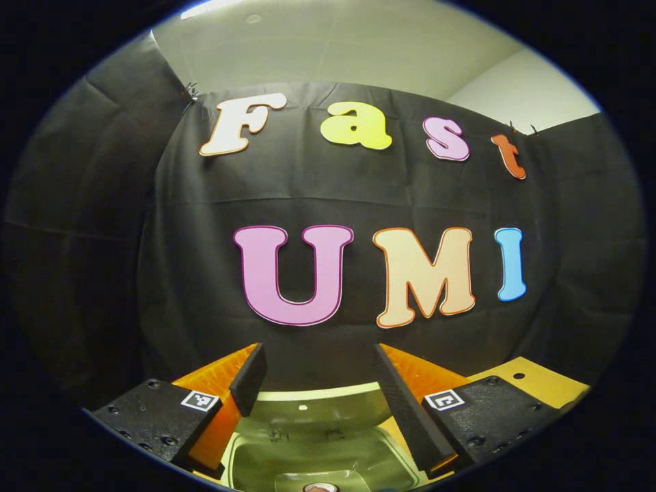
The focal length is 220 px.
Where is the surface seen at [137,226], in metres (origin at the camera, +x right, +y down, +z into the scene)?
(-0.538, -0.066, 0.439)

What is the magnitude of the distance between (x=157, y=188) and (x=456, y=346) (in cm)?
109.0

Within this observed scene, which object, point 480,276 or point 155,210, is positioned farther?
point 480,276

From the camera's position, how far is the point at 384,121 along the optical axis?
0.59m

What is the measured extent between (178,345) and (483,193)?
114.4 centimetres

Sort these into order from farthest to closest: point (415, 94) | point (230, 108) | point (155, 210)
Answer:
1. point (415, 94)
2. point (230, 108)
3. point (155, 210)

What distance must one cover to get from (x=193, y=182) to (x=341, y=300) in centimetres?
56.8

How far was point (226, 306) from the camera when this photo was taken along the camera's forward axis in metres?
0.52

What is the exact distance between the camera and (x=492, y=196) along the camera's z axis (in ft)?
1.94

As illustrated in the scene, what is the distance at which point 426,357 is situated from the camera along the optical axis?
0.53 m

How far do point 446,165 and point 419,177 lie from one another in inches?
5.28

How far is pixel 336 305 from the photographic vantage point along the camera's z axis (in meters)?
0.53

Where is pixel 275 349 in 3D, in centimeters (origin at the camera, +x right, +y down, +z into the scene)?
(-14.1, 32.1, 52.3)

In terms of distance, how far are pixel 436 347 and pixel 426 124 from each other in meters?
0.84

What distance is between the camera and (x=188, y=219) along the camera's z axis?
1.723ft

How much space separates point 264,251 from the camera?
1.751 feet

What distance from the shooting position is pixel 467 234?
573mm

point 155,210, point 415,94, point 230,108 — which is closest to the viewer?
point 155,210

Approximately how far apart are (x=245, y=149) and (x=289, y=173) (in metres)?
0.17

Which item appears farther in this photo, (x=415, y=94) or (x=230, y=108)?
(x=415, y=94)

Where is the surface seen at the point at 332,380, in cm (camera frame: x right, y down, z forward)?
(1.6, 44.1, 52.2)

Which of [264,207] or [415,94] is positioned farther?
[415,94]

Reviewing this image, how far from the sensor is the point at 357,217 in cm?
55.6
